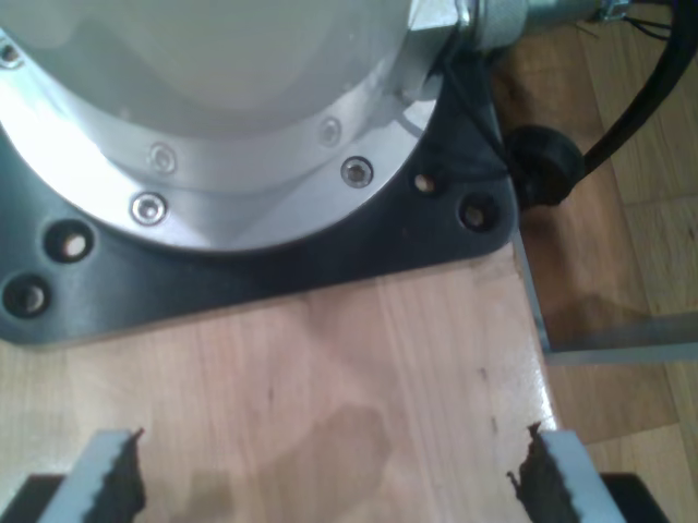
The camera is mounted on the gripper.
Between the surface at (577, 328) and the black base plate seen at (274, 263), the more distant from the lens is the surface at (577, 328).
Going straight from the black base plate seen at (274, 263) to the surface at (544, 286) covers 94 cm.
The distance from the camera to the wooden tabletop seen at (328, 381) is 18 cm.
The photo places the surface at (644, 199) at a depth of 108 cm.
